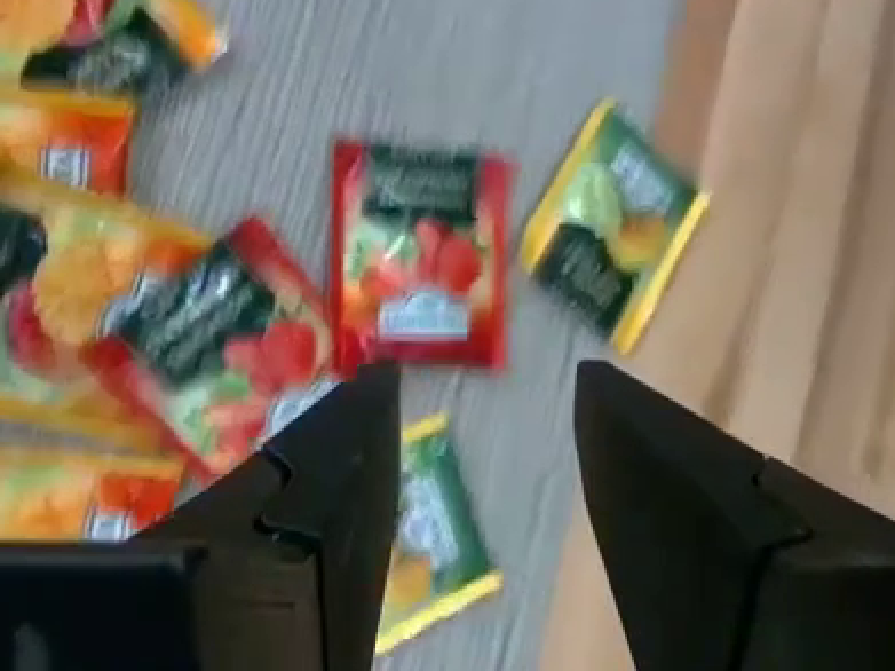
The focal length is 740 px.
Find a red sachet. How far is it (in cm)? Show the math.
Position in the image: (420, 253)
Opposite edges: (415, 362), (422, 150)
Span in pixels = sqrt((422 - 415)^2 + (362 - 150)^2) = 212 px
Real span ≈ 7.3 cm
Depth = focal length * real span / span in pixels = 740 * 7.3 / 212 = 25.5 cm
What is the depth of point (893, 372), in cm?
35.8
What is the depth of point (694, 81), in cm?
30.9
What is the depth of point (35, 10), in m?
0.206
